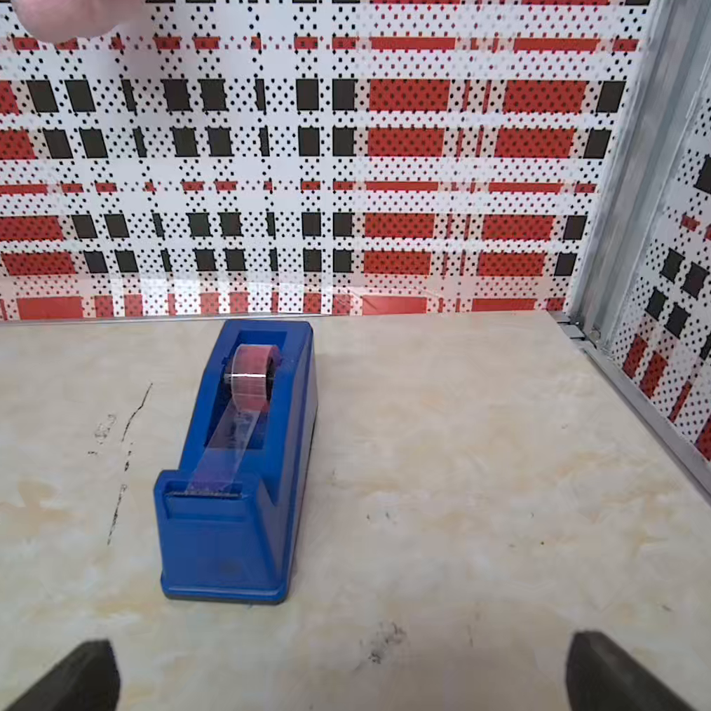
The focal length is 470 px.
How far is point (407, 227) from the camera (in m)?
0.458
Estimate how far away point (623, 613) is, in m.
0.230
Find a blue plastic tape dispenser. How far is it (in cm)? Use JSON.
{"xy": [231, 497], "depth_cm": 19.5}
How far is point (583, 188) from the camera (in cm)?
43.7
